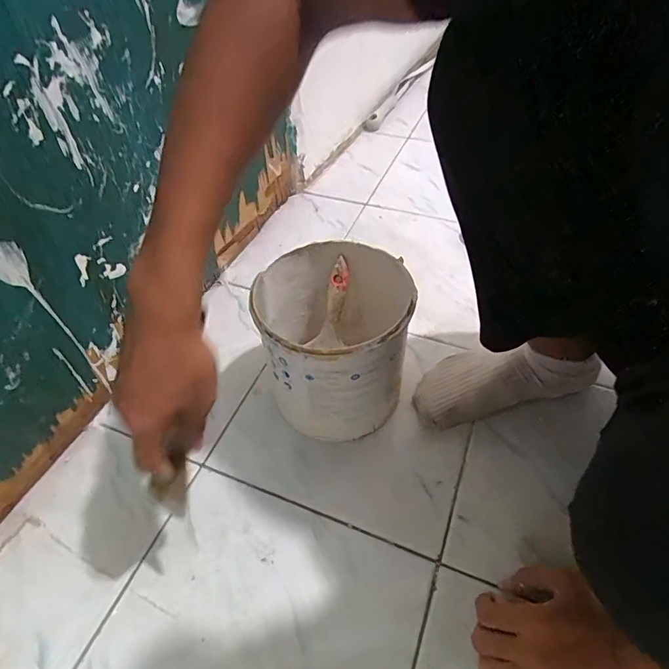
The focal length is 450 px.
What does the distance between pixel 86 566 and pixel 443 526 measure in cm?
39.0

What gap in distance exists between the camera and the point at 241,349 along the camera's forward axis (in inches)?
26.87

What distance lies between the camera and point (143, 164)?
0.547m

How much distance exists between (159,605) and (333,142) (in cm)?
92.7

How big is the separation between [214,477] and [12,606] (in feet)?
0.763

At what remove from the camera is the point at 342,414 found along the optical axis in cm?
52.1

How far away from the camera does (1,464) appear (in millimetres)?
500

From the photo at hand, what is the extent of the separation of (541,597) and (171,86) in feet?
2.249

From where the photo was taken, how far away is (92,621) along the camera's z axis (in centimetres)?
45.8

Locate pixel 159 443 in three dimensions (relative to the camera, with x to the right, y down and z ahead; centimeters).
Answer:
(-13.6, 8.4, 35.0)

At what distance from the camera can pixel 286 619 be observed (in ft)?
1.497

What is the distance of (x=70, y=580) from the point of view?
0.482 metres

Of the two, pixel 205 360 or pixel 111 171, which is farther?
pixel 111 171

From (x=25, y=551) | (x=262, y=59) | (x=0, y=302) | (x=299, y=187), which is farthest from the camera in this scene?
(x=299, y=187)

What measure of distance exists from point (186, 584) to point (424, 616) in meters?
0.247

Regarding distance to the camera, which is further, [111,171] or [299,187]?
[299,187]

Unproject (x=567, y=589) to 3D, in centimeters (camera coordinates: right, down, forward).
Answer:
(21.6, 23.7, 42.1)

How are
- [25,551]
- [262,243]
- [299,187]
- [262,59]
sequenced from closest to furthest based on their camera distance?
1. [262,59]
2. [25,551]
3. [262,243]
4. [299,187]

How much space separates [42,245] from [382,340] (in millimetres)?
360

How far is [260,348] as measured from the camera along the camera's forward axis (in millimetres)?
686

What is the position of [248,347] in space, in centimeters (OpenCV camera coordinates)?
(-12.9, 1.9, 68.3)

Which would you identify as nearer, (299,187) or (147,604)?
(147,604)

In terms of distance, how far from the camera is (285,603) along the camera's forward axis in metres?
0.464
